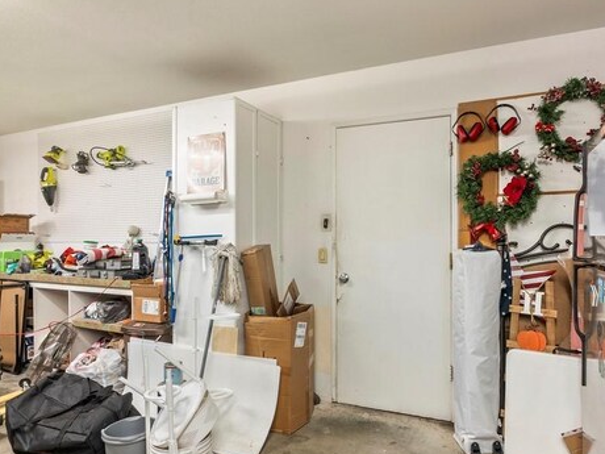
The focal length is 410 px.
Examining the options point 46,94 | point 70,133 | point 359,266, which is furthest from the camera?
point 70,133

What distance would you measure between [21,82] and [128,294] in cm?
200

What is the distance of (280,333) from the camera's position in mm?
2798

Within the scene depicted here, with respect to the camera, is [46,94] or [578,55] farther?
[46,94]

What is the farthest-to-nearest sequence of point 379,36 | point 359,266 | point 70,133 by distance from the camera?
point 70,133
point 359,266
point 379,36

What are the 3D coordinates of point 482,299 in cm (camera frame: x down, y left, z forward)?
(45, -113, 245)

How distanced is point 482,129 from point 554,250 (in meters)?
0.95

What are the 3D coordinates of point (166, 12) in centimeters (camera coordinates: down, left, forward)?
(-124, 78, 250)

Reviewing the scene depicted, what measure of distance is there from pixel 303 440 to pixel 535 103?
274 centimetres

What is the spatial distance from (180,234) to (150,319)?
2.28 feet

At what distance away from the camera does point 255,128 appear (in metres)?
3.27

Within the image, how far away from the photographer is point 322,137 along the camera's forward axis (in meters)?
3.41

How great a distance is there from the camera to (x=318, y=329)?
336cm

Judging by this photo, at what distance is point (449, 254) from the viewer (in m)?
2.89

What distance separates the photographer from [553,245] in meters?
2.56

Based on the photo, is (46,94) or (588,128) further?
(46,94)

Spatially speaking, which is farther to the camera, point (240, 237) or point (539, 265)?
point (240, 237)

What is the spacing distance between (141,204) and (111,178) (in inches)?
20.3

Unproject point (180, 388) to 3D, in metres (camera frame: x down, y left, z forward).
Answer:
(0.91, 0.67, 2.30)

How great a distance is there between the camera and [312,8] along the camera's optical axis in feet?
7.89

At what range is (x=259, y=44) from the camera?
288cm

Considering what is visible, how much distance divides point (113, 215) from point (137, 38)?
2.20 metres

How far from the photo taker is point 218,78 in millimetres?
3526
